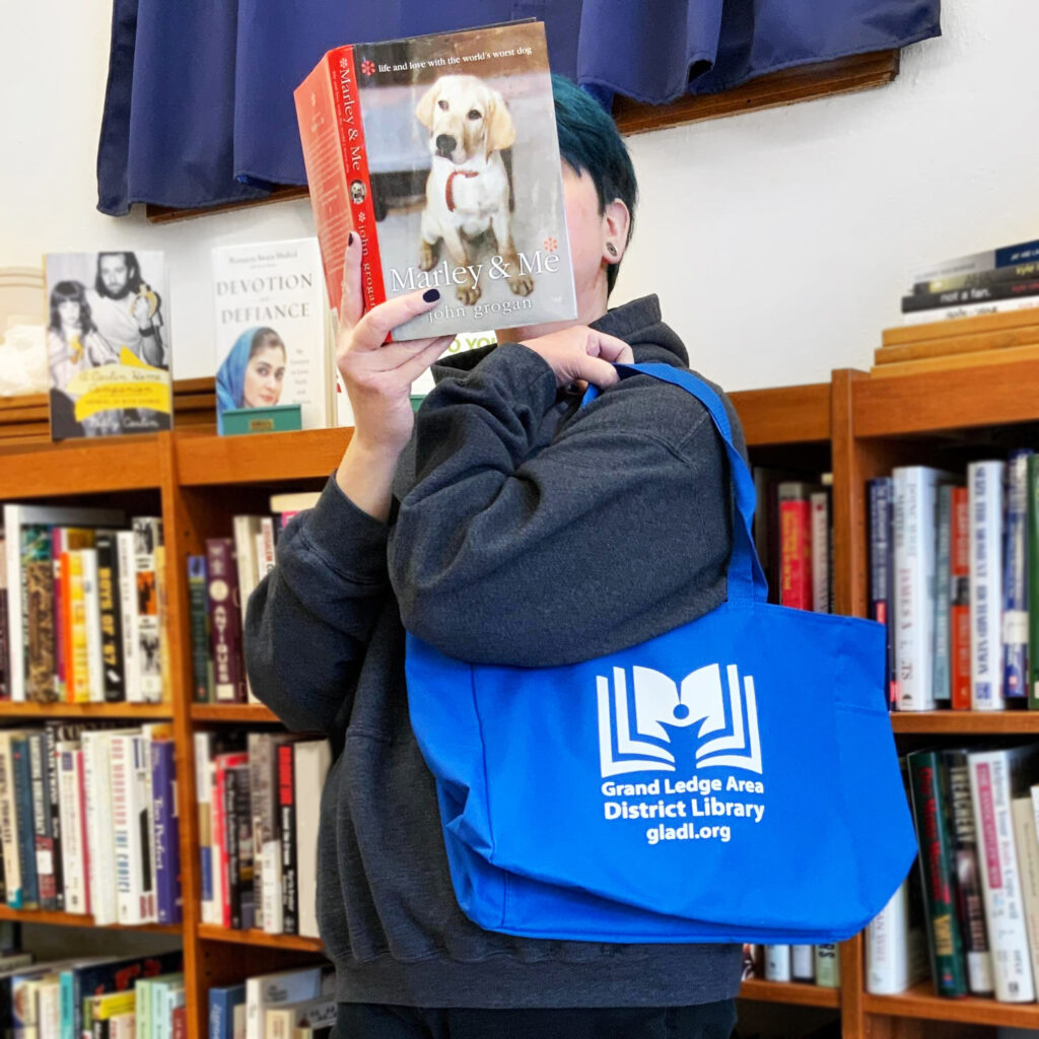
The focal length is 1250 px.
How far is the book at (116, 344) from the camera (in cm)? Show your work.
Edges: (104, 251), (112, 436)
Physical size ≈ 25.0 cm
Size in pixels = √((112 - 104)² + (436 - 251)²) = 185 px
Distance from the camera = focal length · physical size / size in pixels = 1250 · 25.0 / 185 = 168.9 cm
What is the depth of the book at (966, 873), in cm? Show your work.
Edges: (953, 749), (981, 995)
Physical size ≈ 23.6 cm
Size in pixels = √((981 - 953)² + (995 - 749)²) = 248 px
Distance from the camera = focal length · physical size / size in pixels = 1250 · 23.6 / 248 = 119.0 cm
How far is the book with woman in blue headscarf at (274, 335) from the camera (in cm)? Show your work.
Edges: (296, 239), (303, 429)
Physical size ≈ 24.1 cm
Size in pixels = √((303 - 296)² + (429 - 239)²) = 190 px
Distance from the camera = focal length · physical size / size in pixels = 1250 · 24.1 / 190 = 158.6 cm
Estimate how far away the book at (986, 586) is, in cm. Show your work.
Edges: (986, 461), (986, 711)
Physical size ≈ 23.8 cm
Size in pixels = 711 - 461 = 250 px
Distance from the camera = focal length · physical size / size in pixels = 1250 · 23.8 / 250 = 119.0 cm
